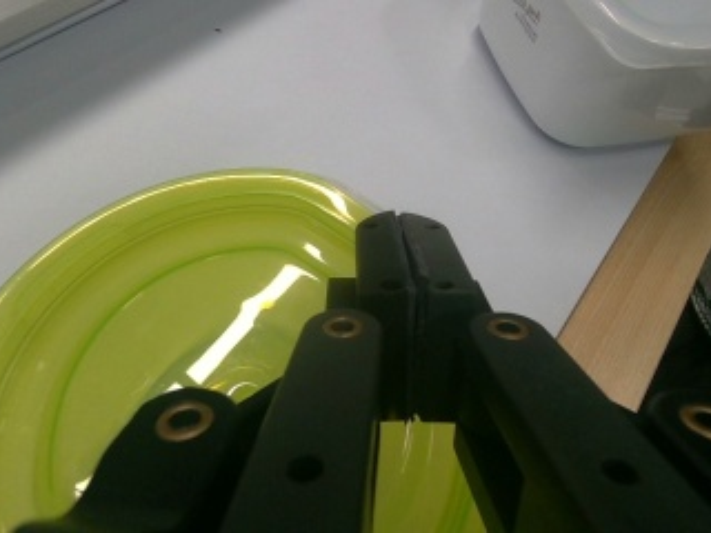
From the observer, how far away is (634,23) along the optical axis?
0.162 m

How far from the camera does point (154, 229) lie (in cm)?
16.4

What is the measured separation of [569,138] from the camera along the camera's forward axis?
0.712 feet

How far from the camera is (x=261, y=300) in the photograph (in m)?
0.163

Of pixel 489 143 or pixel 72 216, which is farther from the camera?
pixel 489 143

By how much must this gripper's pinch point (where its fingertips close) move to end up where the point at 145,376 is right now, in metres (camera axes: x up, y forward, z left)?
(-0.026, 0.030, 0.074)

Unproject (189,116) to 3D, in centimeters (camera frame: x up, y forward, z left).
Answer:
(6.2, 19.9, 6.8)

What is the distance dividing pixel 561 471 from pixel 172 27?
23.9 cm

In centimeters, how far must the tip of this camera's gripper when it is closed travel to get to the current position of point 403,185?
9.7

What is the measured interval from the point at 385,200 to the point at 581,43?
0.309 feet

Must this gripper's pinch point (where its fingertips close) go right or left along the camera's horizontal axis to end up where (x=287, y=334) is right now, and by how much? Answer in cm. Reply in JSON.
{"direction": "left", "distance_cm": 3.5}

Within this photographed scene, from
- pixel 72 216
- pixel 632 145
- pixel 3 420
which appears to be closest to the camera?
pixel 3 420

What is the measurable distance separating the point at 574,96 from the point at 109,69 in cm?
19.5

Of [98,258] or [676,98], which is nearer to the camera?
[98,258]

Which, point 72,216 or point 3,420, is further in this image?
point 72,216

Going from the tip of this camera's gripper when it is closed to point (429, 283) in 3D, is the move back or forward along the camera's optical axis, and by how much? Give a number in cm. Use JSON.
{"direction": "back", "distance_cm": 2.2}

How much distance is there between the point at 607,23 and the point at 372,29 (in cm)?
11.6

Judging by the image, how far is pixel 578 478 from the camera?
0.162 ft

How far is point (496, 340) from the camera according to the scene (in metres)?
0.074

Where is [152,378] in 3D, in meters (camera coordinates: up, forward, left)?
(-0.033, 0.142, 0.060)

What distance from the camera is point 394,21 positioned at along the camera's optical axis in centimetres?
24.8

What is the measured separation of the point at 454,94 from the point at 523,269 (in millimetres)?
95

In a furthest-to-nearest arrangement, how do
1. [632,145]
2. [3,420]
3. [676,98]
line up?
[632,145]
[676,98]
[3,420]

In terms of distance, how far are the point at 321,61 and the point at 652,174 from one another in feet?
0.551

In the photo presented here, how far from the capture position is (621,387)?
187mm

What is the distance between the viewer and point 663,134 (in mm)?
227

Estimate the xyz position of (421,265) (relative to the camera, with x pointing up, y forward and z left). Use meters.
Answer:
(0.000, 0.097, -0.013)
